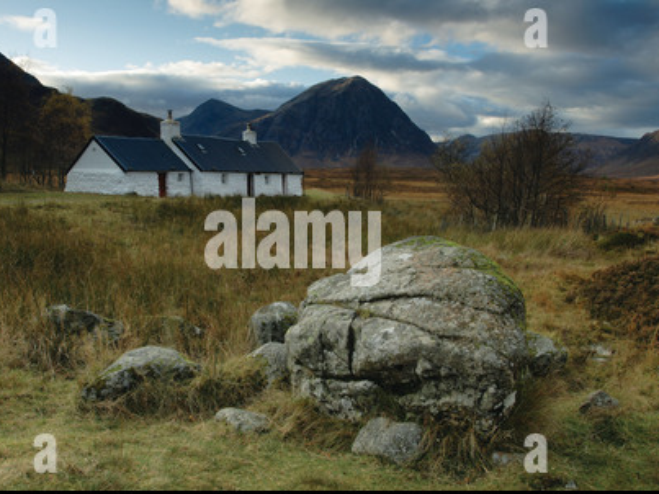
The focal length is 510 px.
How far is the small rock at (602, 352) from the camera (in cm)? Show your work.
Edge pixels: (589, 349), (613, 352)
True size ≈ 35.8 cm
Size in the image = √((613 − 589)² + (352 − 349)²) = 24 px
Depth = focal length × true size ÷ size in the image = 510 × 35.8 ÷ 24 = 760.8 cm
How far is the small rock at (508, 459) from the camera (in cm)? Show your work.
Edge pixels: (491, 458), (523, 460)
True size ≈ 26.2 cm
Size in the image = √((523 − 491)² + (460 − 458)²) = 32 px
Depth = focal length × true size ÷ size in the image = 510 × 26.2 ÷ 32 = 417.6 cm
